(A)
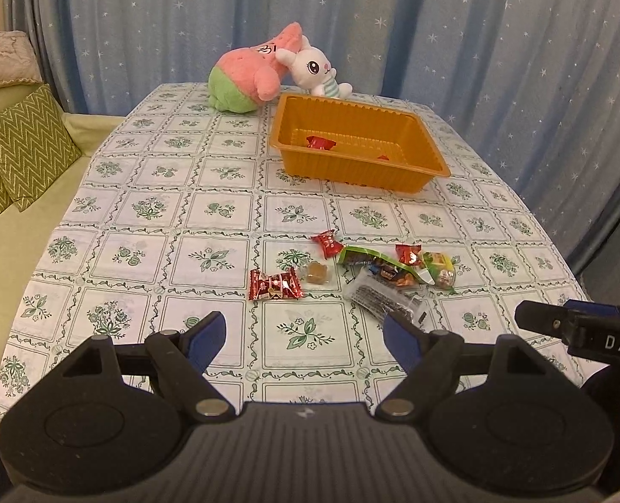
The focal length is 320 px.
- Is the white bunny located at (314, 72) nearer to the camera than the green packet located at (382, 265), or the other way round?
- The green packet
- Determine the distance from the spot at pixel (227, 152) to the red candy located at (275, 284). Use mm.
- Around 279 millimeters
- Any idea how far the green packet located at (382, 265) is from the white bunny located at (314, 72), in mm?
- Around 451 millimeters
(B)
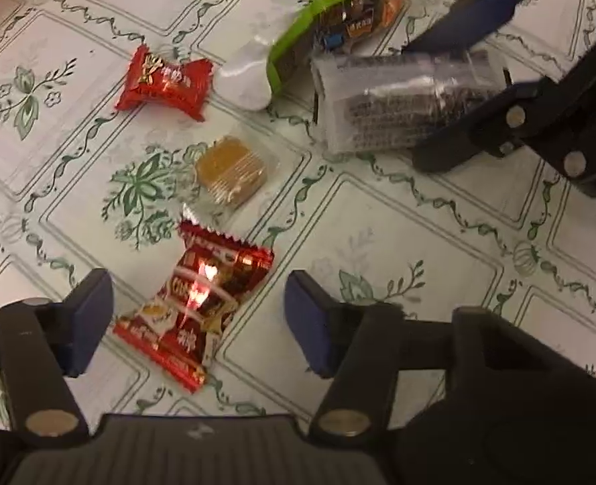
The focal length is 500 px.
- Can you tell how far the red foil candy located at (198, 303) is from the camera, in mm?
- Around 155 millimeters
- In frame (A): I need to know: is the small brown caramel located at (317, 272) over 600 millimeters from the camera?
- No
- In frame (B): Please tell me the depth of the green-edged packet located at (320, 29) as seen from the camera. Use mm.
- Around 179 millimeters
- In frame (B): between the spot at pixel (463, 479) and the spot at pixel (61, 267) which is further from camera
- The spot at pixel (61, 267)
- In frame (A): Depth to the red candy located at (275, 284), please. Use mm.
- Around 314 millimeters
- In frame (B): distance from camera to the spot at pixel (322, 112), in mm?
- Around 181 millimeters
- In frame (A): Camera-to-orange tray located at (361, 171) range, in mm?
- Around 440 millimeters
